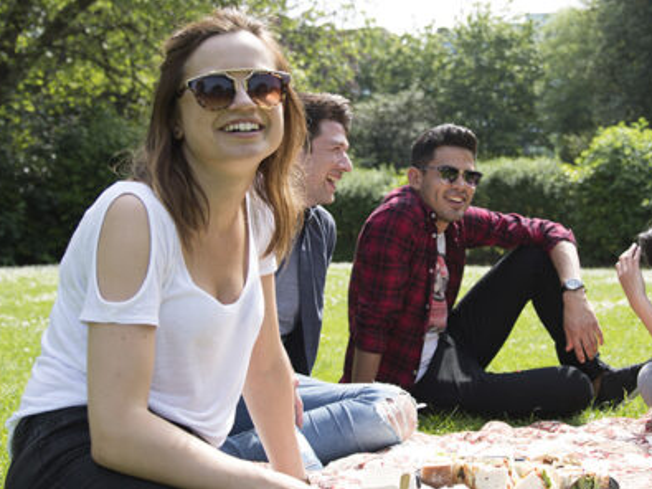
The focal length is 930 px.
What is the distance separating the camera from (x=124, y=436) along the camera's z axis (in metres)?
2.35

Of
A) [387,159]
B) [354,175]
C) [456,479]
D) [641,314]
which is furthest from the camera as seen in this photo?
[387,159]

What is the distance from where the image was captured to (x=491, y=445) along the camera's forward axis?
185 inches

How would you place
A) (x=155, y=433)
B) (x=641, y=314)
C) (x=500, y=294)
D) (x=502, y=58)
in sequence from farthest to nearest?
(x=502, y=58) > (x=500, y=294) > (x=641, y=314) > (x=155, y=433)

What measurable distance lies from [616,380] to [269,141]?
3.80 meters

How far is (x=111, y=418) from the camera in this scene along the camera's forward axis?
7.73ft

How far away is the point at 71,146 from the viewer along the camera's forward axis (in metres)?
27.9

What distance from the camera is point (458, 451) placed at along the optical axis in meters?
4.59

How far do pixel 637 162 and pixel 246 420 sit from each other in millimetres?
17166

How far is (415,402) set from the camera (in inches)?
200

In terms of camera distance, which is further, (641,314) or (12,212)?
(12,212)

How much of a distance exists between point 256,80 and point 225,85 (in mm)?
89

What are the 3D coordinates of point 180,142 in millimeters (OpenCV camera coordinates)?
(-409, -288, 2777)

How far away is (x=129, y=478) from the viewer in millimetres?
2405

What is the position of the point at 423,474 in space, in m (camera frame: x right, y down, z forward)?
(0.41, 0.96, 3.82)

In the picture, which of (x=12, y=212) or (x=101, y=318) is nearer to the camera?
(x=101, y=318)

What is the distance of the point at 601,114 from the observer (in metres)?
39.6

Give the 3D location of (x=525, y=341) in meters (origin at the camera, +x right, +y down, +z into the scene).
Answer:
(1.97, 0.95, 9.00)

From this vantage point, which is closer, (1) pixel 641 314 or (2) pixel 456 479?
(2) pixel 456 479

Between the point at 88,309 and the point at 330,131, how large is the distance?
2.92 metres

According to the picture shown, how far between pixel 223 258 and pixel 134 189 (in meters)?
0.34

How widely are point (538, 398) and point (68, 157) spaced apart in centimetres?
2408

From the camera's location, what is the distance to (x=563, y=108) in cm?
4893
